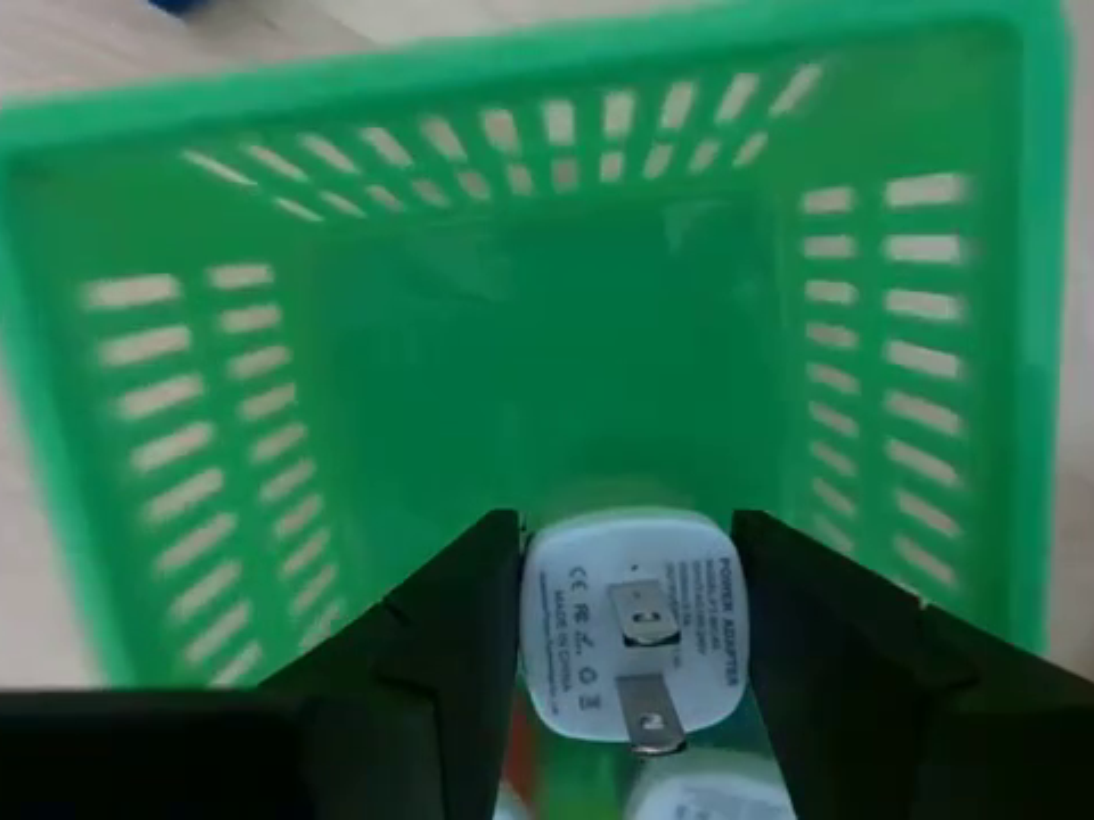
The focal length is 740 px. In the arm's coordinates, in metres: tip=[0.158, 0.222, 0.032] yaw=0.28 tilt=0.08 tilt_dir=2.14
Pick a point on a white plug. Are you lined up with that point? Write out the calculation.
White plug: at (632, 600)
Spot straight below the gripper: (625, 538)
Error right in the image ~ -0.001 m
Error up in the image ~ 0.001 m
Image right, in the arm's axes = (cos(yaw), sin(yaw)) = (cos(0.28), sin(0.28)) = (0.961, 0.276)
Image up, in the arm's axes = (-sin(yaw), cos(yaw)) = (-0.276, 0.961)
Move = error right * image right + error up * image up = -0.001 * (0.961, 0.276) + 0.001 * (-0.276, 0.961) = (-0.001, 0.001) m
Goal = tip + move = (0.158, 0.222) + (-0.001, 0.001) = (0.157, 0.223) m
Distance to move = sqrt((-0.001)**2 + 0.001**2) = 0.001 m
Lined up (within 0.02 m)? 0.001 < 0.02, so yes
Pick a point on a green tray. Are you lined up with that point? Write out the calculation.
Green tray: at (557, 272)
Spot straight below the gripper: (625, 538)
Error right in the image ~ -0.011 m
Error up in the image ~ 0.037 m
Image right, in the arm's axes = (cos(yaw), sin(yaw)) = (cos(0.28), sin(0.28)) = (0.961, 0.276)
Image up, in the arm's axes = (-sin(yaw), cos(yaw)) = (-0.276, 0.961)
Move = error right * image right + error up * image up = -0.011 * (0.961, 0.276) + 0.037 * (-0.276, 0.961) = (-0.021, 0.033) m
Goal = tip + move = (0.158, 0.222) + (-0.021, 0.033) = (0.137, 0.255) m
Distance to move = sqrt((-0.021)**2 + 0.033**2) = 0.039 m
Lined up (within 0.02 m)? 0.039 >= 0.02, so no
